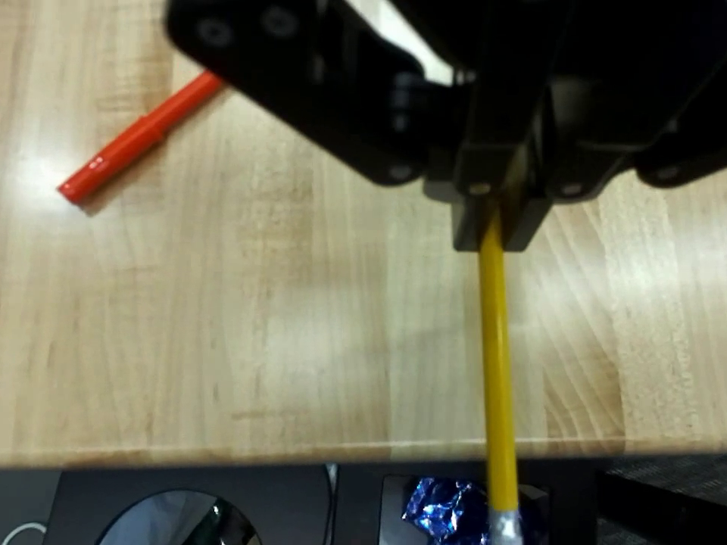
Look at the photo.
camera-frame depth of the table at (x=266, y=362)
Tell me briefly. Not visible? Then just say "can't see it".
19.9 centimeters from the camera.
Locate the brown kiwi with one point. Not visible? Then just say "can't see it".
can't see it
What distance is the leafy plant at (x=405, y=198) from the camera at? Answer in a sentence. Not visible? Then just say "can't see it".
can't see it
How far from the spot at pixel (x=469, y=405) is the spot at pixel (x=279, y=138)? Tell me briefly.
Somewhere around 12.2 centimeters.
